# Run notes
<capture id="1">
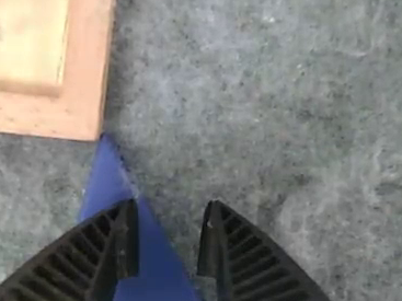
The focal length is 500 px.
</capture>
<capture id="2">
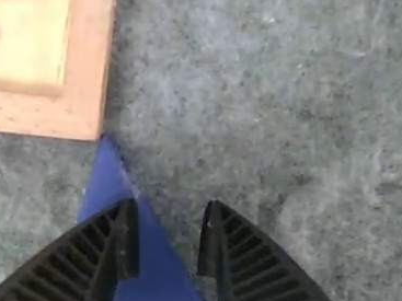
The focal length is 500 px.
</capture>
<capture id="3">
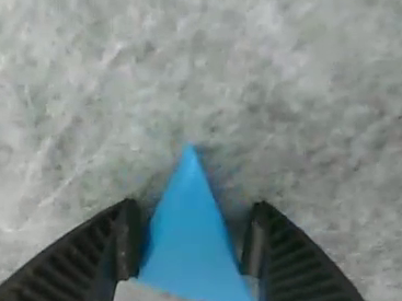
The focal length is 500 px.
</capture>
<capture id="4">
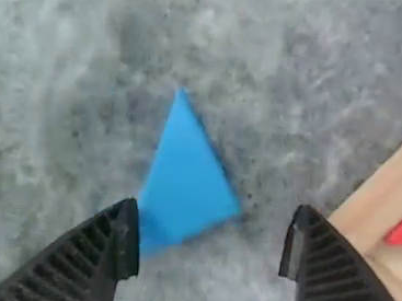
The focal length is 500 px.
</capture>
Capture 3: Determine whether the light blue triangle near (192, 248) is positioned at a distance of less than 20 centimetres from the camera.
yes
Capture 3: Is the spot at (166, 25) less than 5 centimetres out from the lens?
no
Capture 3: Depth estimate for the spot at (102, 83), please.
approx. 11.0 centimetres
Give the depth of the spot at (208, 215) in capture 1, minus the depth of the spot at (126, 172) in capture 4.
-2.5 centimetres
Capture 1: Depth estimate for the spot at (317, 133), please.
approx. 14.1 centimetres
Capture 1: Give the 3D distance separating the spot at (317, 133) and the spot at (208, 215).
approx. 4.1 centimetres
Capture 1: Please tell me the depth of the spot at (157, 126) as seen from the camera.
approx. 13.6 centimetres
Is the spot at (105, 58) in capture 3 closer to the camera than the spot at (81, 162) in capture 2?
yes
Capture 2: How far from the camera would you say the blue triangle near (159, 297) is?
approx. 13.2 centimetres
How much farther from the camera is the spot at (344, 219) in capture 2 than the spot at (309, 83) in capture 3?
2.8 centimetres
